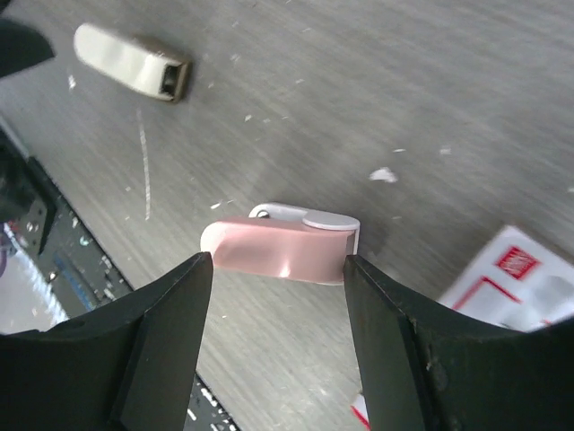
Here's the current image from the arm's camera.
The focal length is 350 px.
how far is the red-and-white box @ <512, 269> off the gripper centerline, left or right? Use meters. Roughly 0.083 metres right for the red-and-white box @ <512, 269>.
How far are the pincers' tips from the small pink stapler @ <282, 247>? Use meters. Something like 0.007 metres.
